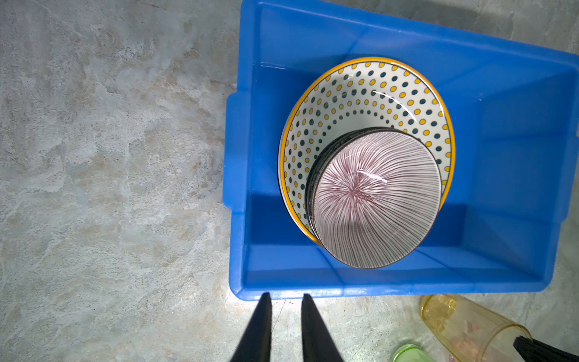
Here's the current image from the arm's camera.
- What's the horizontal offset of the dotted plate near (x=371, y=92) from the tool tip in this view, in mm? Leave out the unit. Count right as positive.
= 102
- What's the horizontal offset of the blue plastic bin near (x=505, y=84) from the tool tip in this view, in mm? Leave out the unit. Count right as positive.
= 281
- Suppose you drive the end effector forward by 92 mm. Would you still come up short of the blue plastic bin near (x=505, y=84)?
= yes
- Compute the distance along the gripper's forward axis from the finger tips to the dotted plate near (x=371, y=92). [mm] Leave out the unit.
= 194
- In the wrist camera, up or down from the end effector centerline, how far is the dotted plate near (x=371, y=92), in mm? Leave out the unit. Positive means down.
= -73
